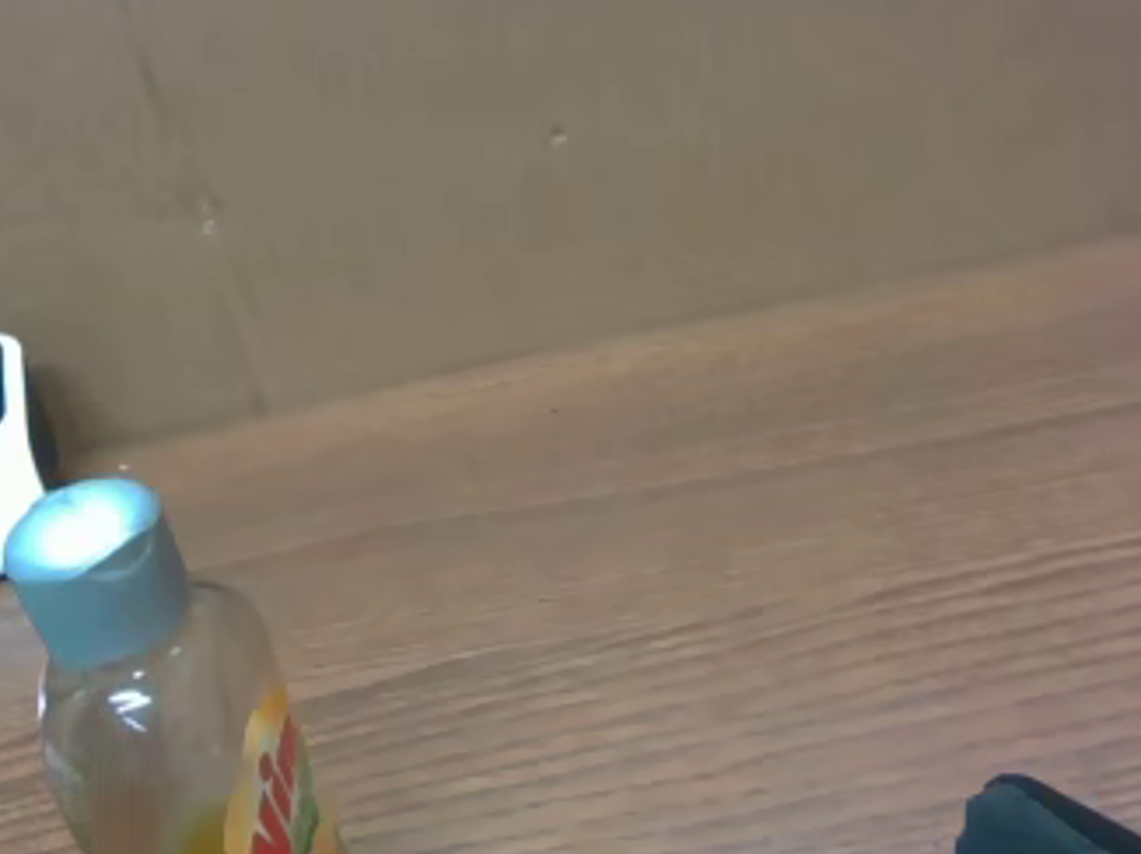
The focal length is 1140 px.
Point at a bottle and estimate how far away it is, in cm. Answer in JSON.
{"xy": [197, 813], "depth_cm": 22.2}
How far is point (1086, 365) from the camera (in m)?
0.477
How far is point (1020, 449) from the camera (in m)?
0.435
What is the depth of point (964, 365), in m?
0.503
